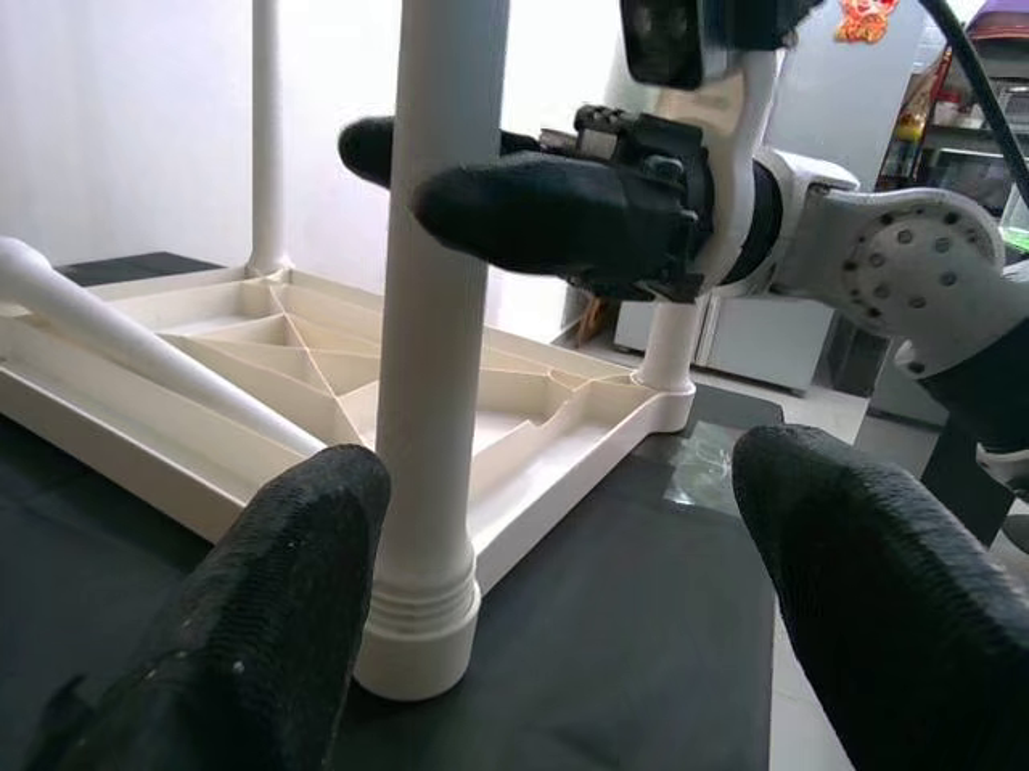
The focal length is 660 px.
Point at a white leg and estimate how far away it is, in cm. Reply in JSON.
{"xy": [420, 630], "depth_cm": 24.5}
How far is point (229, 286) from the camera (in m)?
0.608
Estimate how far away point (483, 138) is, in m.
0.192
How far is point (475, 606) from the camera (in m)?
0.266
